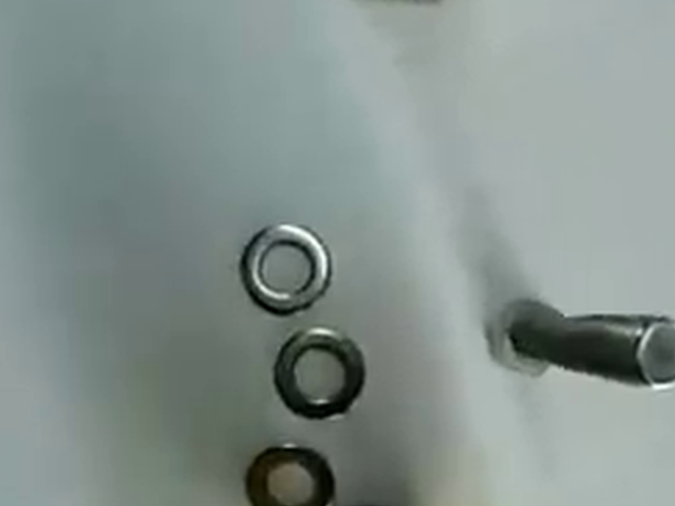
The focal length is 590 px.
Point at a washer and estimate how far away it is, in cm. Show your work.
Pixel: (276, 240)
Opposite edges: (243, 269), (331, 269)
Apparent span = 331 - 243 = 88 px
Actual span ~ 1.9 cm
Distance = focal length * actual span / apparent span = 590 * 1.9 / 88 = 12.7 cm
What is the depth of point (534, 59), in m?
0.132
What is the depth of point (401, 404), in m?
0.127
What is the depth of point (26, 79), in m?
0.132
